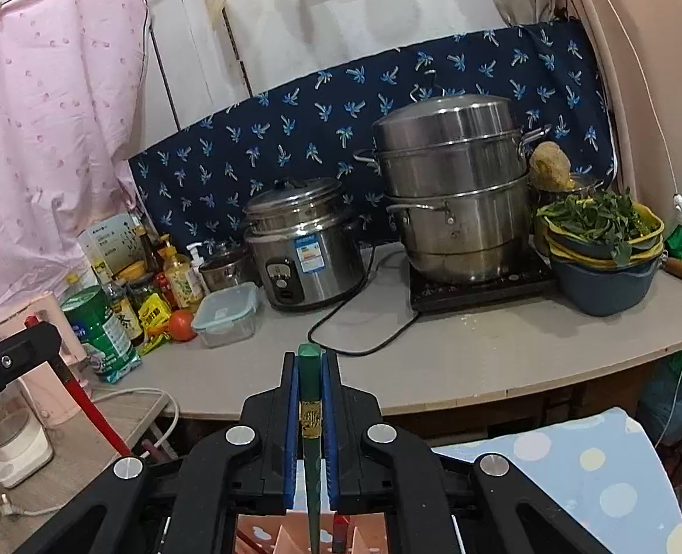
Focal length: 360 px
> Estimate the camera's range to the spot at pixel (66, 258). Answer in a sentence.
The distance from the camera to the spot at pixel (66, 258) is 80.5 centimeters.
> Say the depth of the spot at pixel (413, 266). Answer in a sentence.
The camera sees the spot at pixel (413, 266) at a depth of 74.8 centimeters.
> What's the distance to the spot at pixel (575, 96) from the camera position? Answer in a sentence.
Looking through the camera, the spot at pixel (575, 96) is about 67.8 centimeters away.
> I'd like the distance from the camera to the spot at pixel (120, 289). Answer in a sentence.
The range from the camera to the spot at pixel (120, 289) is 84.4 centimeters.
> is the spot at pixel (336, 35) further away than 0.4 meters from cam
Yes.
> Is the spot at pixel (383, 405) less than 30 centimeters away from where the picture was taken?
No.
